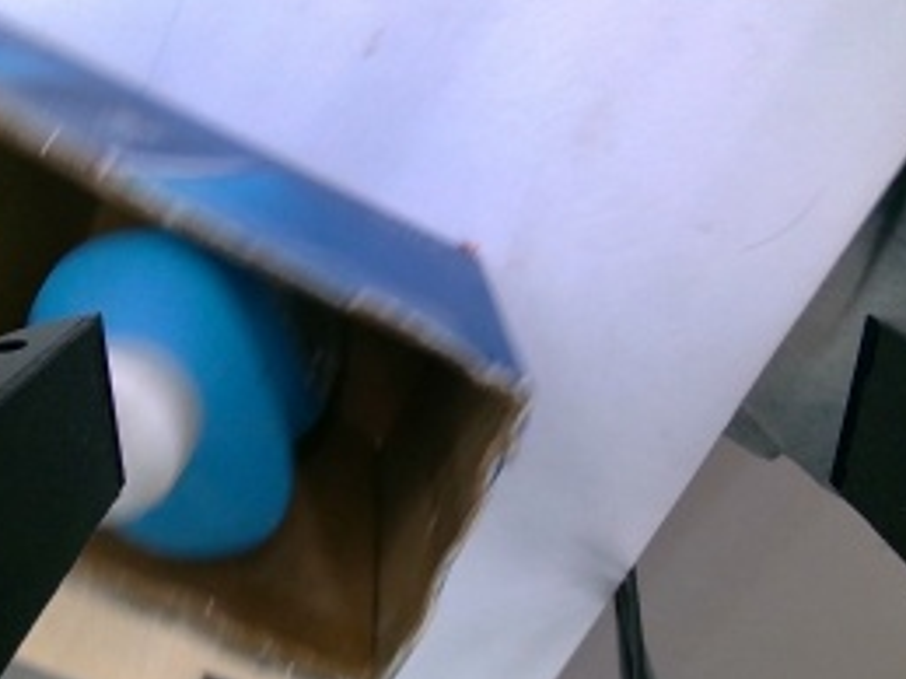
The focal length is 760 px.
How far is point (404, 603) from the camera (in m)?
0.20
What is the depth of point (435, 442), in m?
0.25
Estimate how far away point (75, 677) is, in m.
0.39
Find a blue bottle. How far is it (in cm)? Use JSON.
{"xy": [215, 386], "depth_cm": 16.3}
